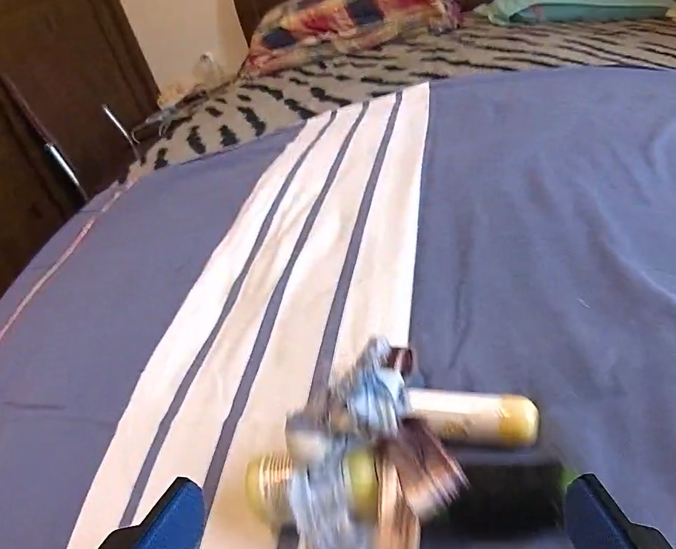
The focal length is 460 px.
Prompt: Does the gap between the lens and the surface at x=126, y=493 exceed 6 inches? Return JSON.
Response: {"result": true}

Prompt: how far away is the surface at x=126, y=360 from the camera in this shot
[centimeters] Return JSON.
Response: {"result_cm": 33.4}

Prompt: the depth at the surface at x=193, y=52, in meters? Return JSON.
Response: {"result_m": 1.757}

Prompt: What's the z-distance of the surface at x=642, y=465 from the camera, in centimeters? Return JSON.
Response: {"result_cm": 13.7}

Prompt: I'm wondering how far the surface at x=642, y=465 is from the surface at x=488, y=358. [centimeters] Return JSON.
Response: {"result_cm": 9.3}

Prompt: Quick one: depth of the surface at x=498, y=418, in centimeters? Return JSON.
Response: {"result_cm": 17.0}

